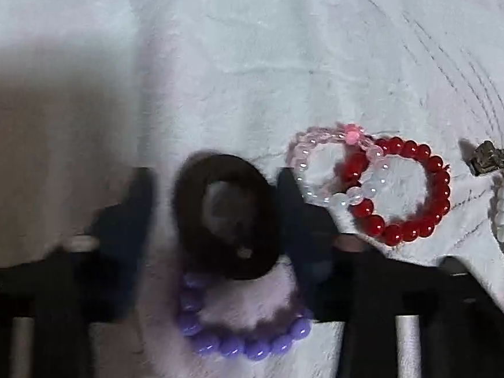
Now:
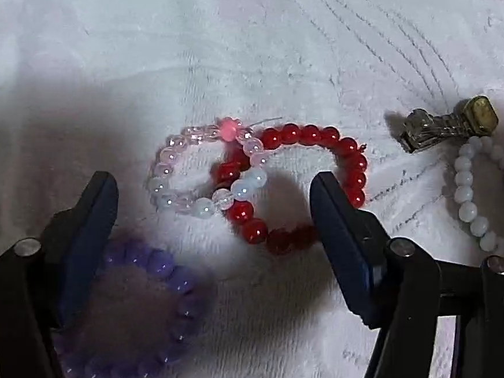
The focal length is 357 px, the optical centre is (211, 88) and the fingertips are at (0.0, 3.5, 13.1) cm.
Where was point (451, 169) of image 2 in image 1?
[495, 196]
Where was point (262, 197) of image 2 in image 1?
[376, 197]
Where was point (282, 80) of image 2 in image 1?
[384, 95]
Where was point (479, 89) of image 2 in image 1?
out of view
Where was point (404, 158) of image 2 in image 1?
[471, 179]
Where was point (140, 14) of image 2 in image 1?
[258, 8]
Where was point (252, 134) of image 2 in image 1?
[374, 142]
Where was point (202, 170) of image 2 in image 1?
[328, 168]
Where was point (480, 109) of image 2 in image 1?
out of view
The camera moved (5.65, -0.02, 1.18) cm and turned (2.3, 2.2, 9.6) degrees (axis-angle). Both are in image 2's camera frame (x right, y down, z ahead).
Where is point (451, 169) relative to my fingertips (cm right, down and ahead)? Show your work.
Same point in image 1: (495, 196)
Lens distortion: too large to triangulate
Estimated depth ≈ 14.7 cm
Right of the camera ≈ 12.1 cm
Down from the camera ≈ 4.1 cm
Offset = (right, down, depth) - fingertips = (12.1, 4.1, 14.7) - (0.0, 3.5, 13.1) = (12.1, 0.6, 1.6) cm
Between the fingers? no
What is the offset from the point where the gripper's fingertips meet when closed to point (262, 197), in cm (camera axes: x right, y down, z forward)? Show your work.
Same point in image 1: (376, 197)
Lens distortion: too large to triangulate
Estimated depth ≈ 13.6 cm
Right of the camera ≈ 2.0 cm
Down from the camera ≈ 4.3 cm
Offset = (right, down, depth) - fingertips = (2.0, 4.3, 13.6) - (0.0, 3.5, 13.1) = (2.0, 0.8, 0.5) cm
Between the fingers? maybe
